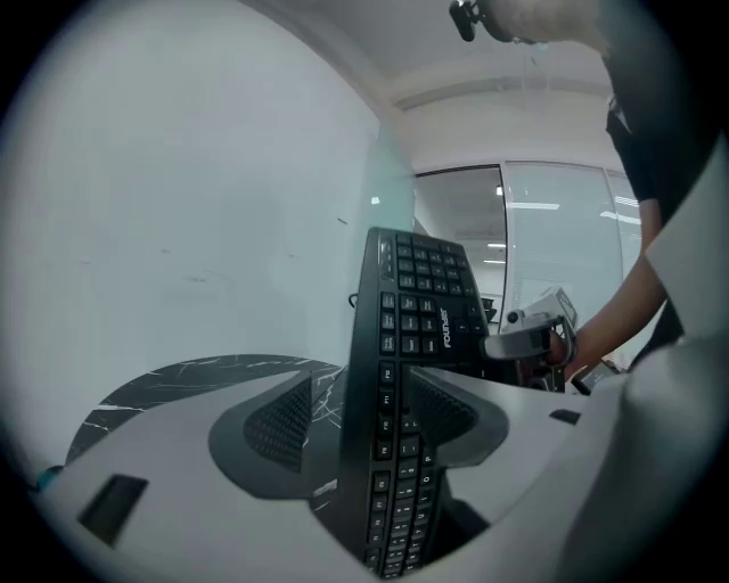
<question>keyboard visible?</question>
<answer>yes</answer>
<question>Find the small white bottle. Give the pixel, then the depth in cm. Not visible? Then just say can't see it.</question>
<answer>can't see it</answer>
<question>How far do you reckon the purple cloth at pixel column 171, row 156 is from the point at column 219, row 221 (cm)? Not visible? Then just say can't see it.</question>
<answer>can't see it</answer>
